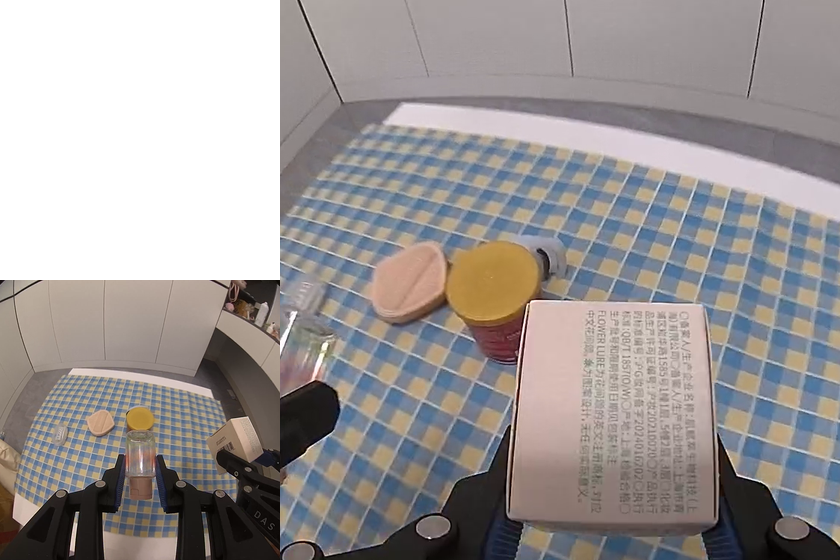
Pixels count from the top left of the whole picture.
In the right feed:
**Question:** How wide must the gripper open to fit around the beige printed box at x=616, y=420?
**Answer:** 0.042 meters

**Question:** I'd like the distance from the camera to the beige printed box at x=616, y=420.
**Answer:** 0.093 meters

